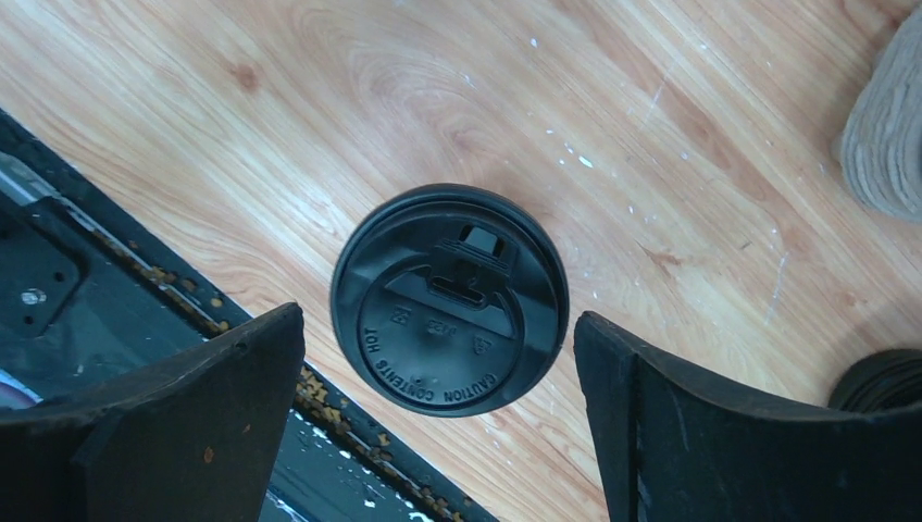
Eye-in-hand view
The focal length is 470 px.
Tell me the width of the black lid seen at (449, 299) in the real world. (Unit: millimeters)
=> 84
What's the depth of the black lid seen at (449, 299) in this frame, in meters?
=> 0.161
